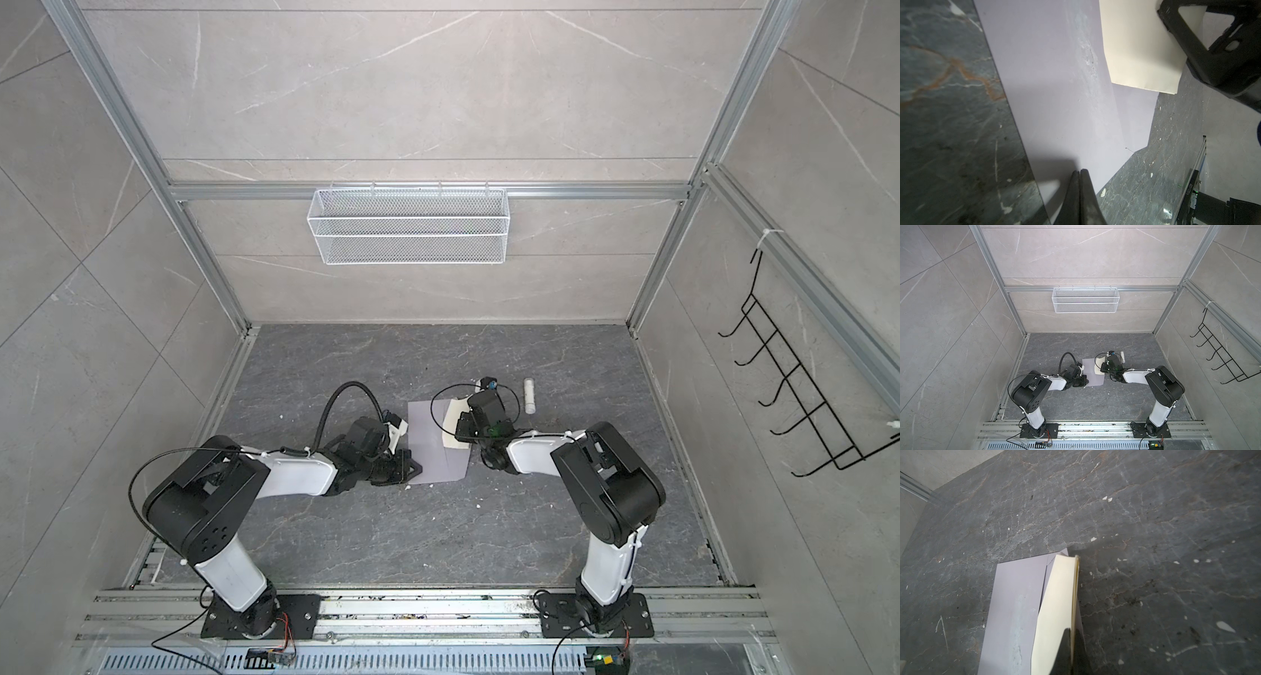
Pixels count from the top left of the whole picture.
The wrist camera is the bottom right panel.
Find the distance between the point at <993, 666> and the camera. around 5.9 in
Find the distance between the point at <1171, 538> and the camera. around 4.6 in
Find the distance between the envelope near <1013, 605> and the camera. around 6.5 in
